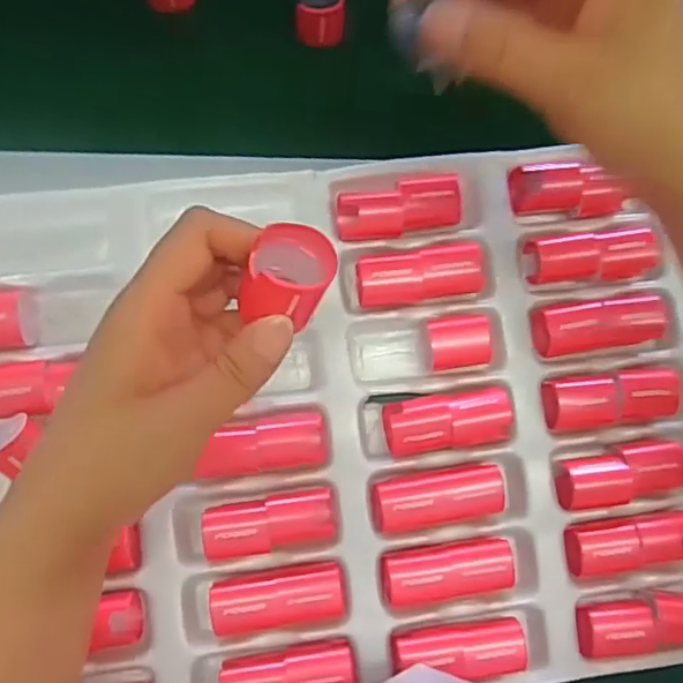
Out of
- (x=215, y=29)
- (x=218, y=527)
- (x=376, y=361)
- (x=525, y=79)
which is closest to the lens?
(x=525, y=79)

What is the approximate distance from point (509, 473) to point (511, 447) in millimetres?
17

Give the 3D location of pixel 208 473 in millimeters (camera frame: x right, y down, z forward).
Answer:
(-75, 75, 389)

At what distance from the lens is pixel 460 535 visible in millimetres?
396

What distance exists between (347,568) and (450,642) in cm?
7.1

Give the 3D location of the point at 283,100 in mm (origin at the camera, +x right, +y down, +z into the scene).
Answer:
(-79, -327, 975)

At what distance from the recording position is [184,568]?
378 mm

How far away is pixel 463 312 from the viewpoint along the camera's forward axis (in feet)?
1.363

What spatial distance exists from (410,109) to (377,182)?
0.598 metres

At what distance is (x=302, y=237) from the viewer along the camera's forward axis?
0.855ft

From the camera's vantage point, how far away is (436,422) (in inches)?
15.31

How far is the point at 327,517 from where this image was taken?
387 mm

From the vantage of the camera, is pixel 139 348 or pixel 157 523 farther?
pixel 157 523

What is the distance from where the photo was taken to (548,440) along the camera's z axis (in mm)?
401

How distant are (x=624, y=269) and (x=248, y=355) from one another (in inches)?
10.36

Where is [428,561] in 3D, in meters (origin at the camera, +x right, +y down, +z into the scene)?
(0.048, 0.122, 0.374)

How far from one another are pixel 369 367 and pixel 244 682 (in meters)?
0.191

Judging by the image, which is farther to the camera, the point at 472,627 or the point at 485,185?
the point at 485,185

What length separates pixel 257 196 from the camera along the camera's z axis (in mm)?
437

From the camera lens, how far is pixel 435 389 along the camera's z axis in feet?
1.326

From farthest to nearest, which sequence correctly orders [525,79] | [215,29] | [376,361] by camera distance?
[215,29]
[376,361]
[525,79]

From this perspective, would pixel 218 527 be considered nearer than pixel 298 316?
No

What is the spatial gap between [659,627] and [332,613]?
0.604 ft
